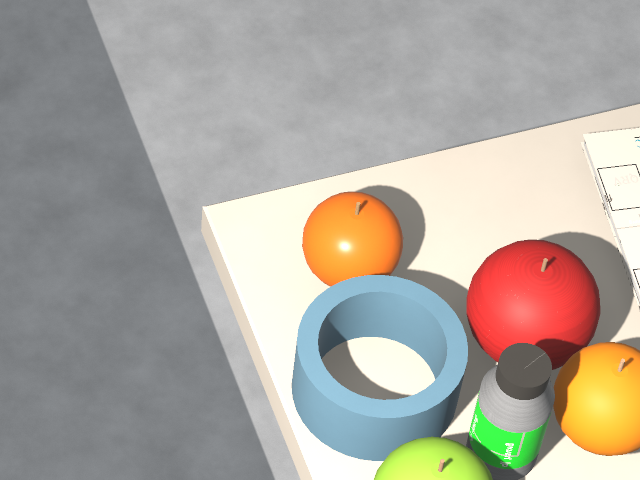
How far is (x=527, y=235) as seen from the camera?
137.6 centimetres

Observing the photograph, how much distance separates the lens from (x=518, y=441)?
4.034 ft

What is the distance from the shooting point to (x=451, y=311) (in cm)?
127.7

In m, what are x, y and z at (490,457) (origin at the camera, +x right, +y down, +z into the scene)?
(0.099, 0.126, 1.249)

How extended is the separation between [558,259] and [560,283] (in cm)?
1.8

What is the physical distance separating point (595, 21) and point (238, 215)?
4.252 feet

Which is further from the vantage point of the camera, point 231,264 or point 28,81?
point 28,81

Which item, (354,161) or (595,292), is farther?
(354,161)

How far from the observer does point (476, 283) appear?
1.28 m

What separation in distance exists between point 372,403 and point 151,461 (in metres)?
0.97

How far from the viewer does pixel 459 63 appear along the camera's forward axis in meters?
2.52

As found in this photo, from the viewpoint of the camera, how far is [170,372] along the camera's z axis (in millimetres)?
2239

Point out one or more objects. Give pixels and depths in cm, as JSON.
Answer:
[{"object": "bottle", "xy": [513, 412], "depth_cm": 121.1}]

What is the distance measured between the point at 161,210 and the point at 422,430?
3.755ft

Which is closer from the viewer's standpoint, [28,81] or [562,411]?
[562,411]

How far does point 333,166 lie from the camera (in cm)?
241.9

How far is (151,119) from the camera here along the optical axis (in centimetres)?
244.0

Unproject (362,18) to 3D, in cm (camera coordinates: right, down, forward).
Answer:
(5.0, -26.3, 255.6)
